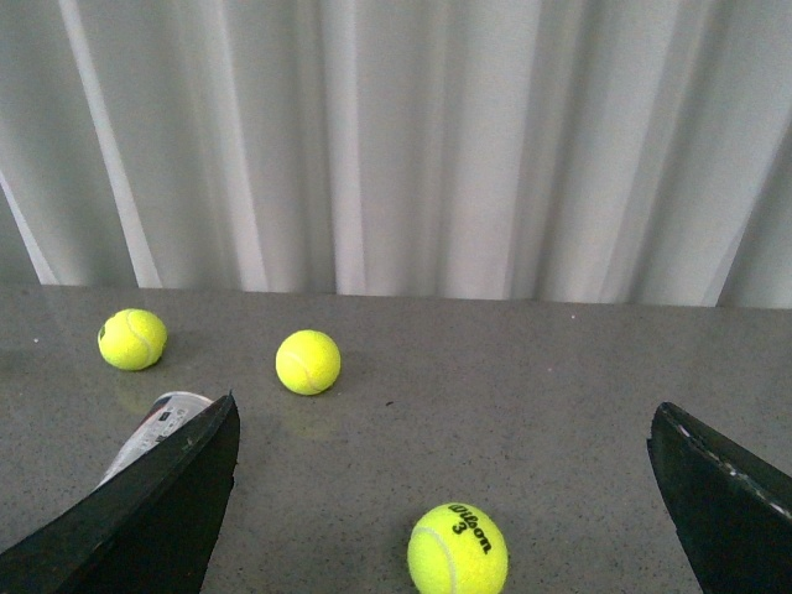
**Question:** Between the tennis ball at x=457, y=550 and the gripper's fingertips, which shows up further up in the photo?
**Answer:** The gripper's fingertips

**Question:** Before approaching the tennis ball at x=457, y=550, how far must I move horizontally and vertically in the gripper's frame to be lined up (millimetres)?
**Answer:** Right by 30 millimetres, then down by 224 millimetres

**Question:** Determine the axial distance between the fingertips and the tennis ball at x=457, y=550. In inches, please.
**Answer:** 5 inches

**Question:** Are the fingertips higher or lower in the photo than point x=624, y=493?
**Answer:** Higher

